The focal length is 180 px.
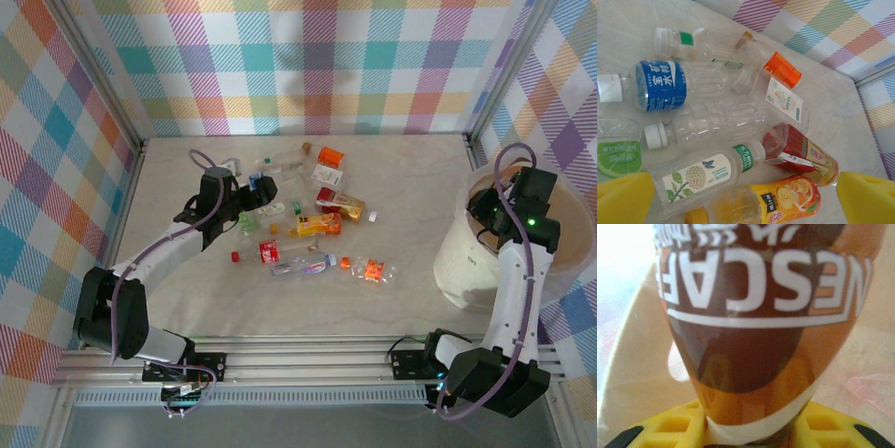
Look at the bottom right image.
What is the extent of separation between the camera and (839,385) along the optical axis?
0.971ft

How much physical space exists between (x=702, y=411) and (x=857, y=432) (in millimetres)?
55

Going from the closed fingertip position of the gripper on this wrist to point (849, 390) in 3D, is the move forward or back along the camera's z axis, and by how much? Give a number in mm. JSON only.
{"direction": "forward", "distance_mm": 196}

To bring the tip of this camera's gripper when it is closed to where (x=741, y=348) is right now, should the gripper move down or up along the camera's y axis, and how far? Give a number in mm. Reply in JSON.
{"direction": "up", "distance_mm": 32}

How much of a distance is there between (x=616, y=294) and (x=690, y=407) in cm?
58.8

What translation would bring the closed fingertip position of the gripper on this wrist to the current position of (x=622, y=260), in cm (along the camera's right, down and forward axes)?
(-31.7, -23.2, 37.8)

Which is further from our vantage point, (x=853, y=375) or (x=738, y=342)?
(x=853, y=375)

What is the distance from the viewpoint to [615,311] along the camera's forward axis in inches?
21.65

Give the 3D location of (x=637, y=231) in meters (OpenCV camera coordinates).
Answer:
(-0.258, -0.254, 0.441)

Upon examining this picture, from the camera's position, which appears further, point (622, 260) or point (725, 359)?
point (622, 260)

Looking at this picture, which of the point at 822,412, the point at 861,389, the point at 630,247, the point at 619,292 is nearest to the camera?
the point at 822,412

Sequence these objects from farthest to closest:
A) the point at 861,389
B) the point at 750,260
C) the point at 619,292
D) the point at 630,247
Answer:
the point at 619,292 > the point at 630,247 > the point at 861,389 > the point at 750,260

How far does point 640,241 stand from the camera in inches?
18.14

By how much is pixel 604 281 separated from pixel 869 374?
638 mm

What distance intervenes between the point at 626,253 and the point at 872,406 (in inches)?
24.33

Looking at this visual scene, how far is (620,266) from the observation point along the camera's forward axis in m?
0.478

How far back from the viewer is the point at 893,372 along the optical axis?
268 millimetres

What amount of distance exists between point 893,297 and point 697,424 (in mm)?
283

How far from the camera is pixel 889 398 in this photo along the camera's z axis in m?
0.266

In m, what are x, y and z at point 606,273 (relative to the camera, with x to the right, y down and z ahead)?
(-0.359, -0.165, 0.473)

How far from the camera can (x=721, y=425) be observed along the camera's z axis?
64 mm

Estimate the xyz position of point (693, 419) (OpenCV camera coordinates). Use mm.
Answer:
(-19, 31, 68)

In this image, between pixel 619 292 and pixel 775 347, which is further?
pixel 619 292

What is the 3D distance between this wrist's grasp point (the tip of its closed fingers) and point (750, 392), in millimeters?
42

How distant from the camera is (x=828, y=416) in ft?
0.220

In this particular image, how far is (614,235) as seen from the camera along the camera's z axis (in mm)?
424

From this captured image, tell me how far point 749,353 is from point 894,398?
317 mm
